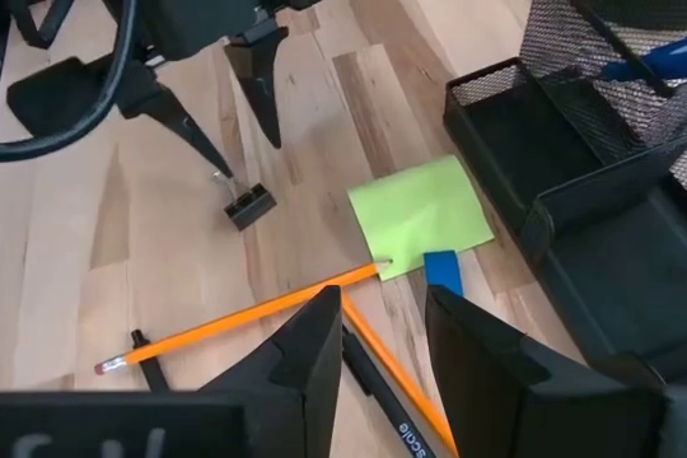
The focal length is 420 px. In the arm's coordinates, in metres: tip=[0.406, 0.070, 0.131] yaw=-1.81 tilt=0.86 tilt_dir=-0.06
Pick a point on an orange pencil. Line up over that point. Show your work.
Orange pencil: pixel (423, 402)
Where the gripper would land: (419, 378)
Error right in the image: about 0.001 m
Error up in the image: about -0.013 m
Image right, in the arm's axes = (cos(yaw), sin(yaw)) = (cos(-1.81), sin(-1.81)) = (-0.237, -0.972)
Image up, in the arm's axes = (-sin(yaw), cos(yaw)) = (0.972, -0.237)
Move = error right * image right + error up * image up = 0.001 * (-0.237, -0.972) + (-0.013) * (0.972, -0.237) = (-0.013, 0.002) m
Goal = tip + move = (0.406, 0.070) + (-0.013, 0.002) = (0.393, 0.072) m
Length of the move = sqrt((-0.013)^2 + 0.002^2) = 0.013 m
Lined up to begin with (within 0.02 m)? 0.013 < 0.02, so yes
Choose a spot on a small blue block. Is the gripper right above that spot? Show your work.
Small blue block: pixel (442, 271)
Where the gripper would land: (419, 378)
Error right in the image: about 0.019 m
Error up in the image: about 0.059 m
Image right, in the arm's axes = (cos(yaw), sin(yaw)) = (cos(-1.81), sin(-1.81)) = (-0.237, -0.972)
Image up, in the arm's axes = (-sin(yaw), cos(yaw)) = (0.972, -0.237)
Move = error right * image right + error up * image up = 0.019 * (-0.237, -0.972) + 0.059 * (0.972, -0.237) = (0.053, -0.032) m
Goal = tip + move = (0.406, 0.070) + (0.053, -0.032) = (0.459, 0.038) m
Length of the move = sqrt(0.053^2 + (-0.032)^2) = 0.062 m
Lined up (within 0.02 m)? 0.062 >= 0.02, so no
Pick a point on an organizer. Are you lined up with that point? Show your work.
Organizer: pixel (615, 183)
Where the gripper would land: (419, 378)
Error right in the image: about 0.115 m
Error up in the image: about 0.094 m
Image right, in the arm's axes = (cos(yaw), sin(yaw)) = (cos(-1.81), sin(-1.81)) = (-0.237, -0.972)
Image up, in the arm's axes = (-sin(yaw), cos(yaw)) = (0.972, -0.237)
Move = error right * image right + error up * image up = 0.115 * (-0.237, -0.972) + 0.094 * (0.972, -0.237) = (0.064, -0.134) m
Goal = tip + move = (0.406, 0.070) + (0.064, -0.134) = (0.470, -0.064) m
Length of the move = sqrt(0.064^2 + (-0.134)^2) = 0.148 m
Lined up (within 0.02 m)? 0.148 >= 0.02, so no
